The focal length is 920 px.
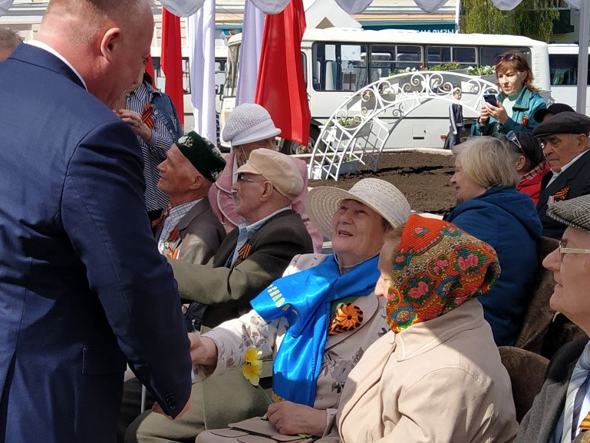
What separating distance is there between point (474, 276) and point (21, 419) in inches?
46.9

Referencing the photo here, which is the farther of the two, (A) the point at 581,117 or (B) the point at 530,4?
(B) the point at 530,4

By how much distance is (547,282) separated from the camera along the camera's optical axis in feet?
12.4

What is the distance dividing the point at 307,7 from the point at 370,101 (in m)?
2.78

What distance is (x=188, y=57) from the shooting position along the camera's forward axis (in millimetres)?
13731

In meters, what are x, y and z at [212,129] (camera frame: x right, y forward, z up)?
(-0.80, 8.85, 0.88)

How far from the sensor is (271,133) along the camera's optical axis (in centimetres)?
449

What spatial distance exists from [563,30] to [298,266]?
50.7 metres

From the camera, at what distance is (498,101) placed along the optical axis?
9165 mm

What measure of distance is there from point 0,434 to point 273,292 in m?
1.26

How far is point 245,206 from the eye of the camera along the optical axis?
11.5 ft

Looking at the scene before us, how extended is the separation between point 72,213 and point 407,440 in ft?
3.33

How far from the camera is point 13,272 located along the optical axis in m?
1.86

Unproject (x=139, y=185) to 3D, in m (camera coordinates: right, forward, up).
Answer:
(-0.33, 1.92, 0.08)

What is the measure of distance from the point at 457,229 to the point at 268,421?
34.7 inches

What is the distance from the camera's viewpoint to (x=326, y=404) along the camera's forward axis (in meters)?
2.88

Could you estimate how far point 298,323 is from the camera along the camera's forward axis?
294 cm

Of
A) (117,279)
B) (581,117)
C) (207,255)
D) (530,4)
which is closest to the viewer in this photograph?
(117,279)

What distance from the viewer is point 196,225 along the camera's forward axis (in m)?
3.84

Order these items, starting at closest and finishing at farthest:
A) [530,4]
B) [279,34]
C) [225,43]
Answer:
[279,34]
[225,43]
[530,4]

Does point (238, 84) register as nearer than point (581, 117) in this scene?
No

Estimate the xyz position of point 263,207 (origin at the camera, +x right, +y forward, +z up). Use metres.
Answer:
(-0.12, 3.51, 0.05)

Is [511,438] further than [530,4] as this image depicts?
No
